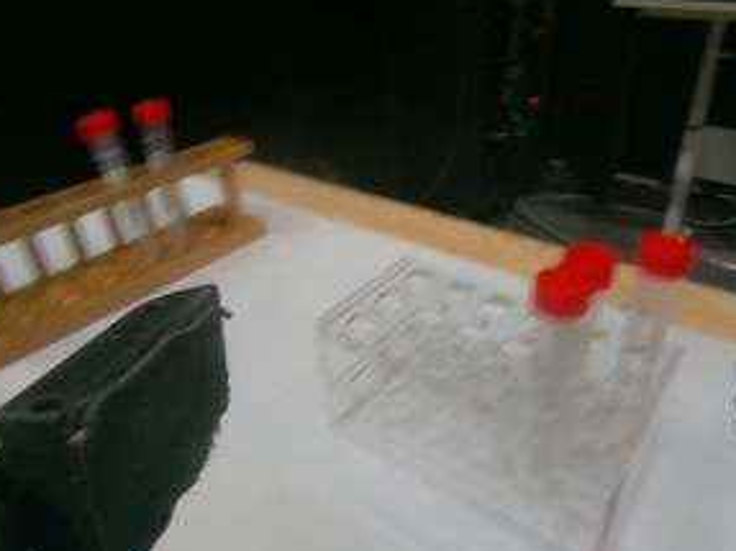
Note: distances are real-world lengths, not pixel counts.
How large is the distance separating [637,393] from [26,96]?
122.7 cm

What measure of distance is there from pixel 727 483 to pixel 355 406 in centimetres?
19.7

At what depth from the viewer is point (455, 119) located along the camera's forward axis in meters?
1.551

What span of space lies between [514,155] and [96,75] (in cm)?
125.1

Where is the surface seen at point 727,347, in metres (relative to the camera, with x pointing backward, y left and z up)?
(-0.337, -0.232, -0.047)

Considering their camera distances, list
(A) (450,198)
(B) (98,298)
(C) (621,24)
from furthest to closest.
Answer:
1. (A) (450,198)
2. (C) (621,24)
3. (B) (98,298)

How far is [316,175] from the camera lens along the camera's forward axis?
1.738 meters

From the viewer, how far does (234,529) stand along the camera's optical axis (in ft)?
0.866

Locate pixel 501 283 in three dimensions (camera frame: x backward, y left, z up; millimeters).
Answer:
(-422, -103, -6)

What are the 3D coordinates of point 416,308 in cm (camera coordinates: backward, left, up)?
(-28.3, -2.5, -1.7)

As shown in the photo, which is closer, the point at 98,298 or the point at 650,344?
the point at 650,344

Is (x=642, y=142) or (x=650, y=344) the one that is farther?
(x=642, y=142)

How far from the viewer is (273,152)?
1717 mm

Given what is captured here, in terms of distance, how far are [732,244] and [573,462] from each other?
5.771ft

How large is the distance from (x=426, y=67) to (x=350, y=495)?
4.584 ft

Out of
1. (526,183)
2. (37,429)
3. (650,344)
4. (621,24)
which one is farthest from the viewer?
(526,183)

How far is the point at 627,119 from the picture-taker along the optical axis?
1.666 meters

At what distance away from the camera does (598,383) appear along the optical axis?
0.226 m

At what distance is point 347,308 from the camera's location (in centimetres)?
28.5

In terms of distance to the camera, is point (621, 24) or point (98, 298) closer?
point (98, 298)

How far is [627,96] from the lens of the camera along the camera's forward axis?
4.730ft

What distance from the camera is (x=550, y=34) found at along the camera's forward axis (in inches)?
74.93

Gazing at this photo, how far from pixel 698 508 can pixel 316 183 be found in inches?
20.79
